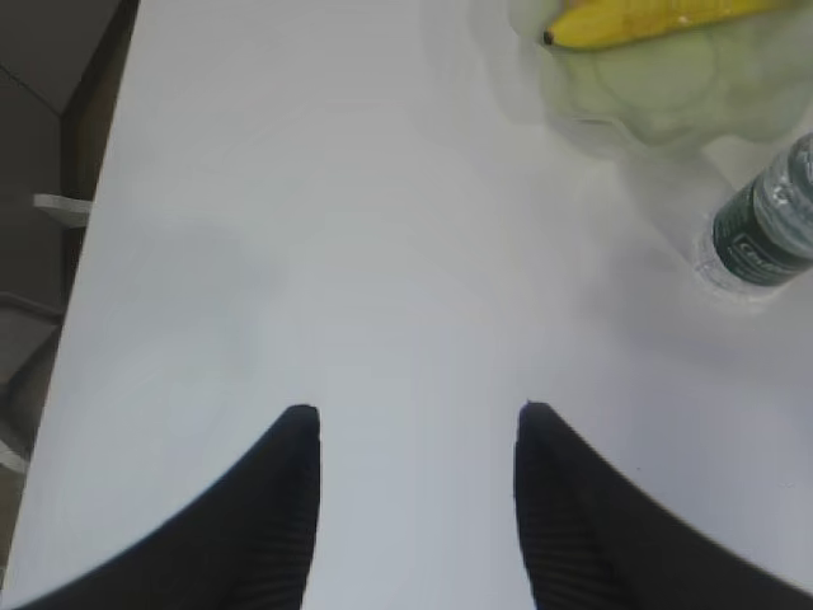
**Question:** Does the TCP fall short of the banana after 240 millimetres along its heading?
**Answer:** yes

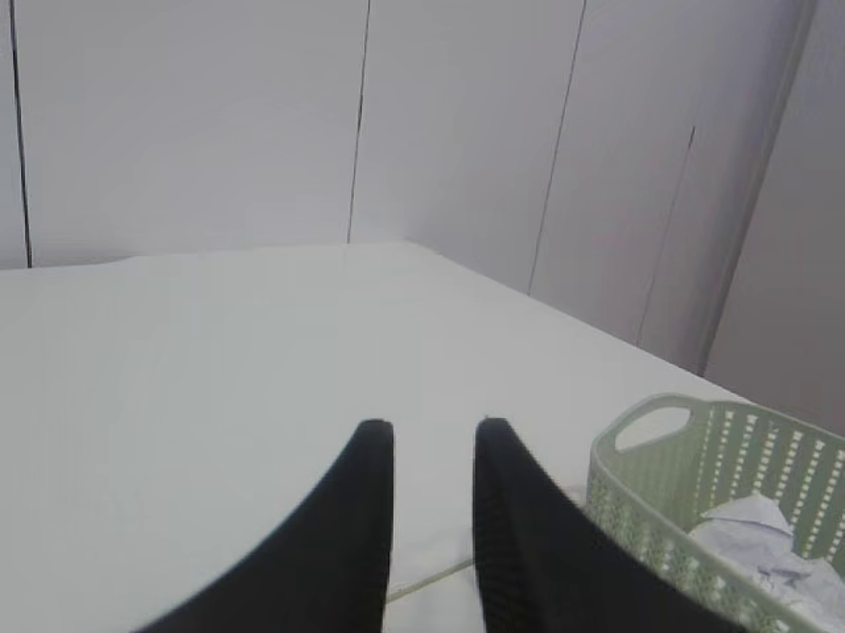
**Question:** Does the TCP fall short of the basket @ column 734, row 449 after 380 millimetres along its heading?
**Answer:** no

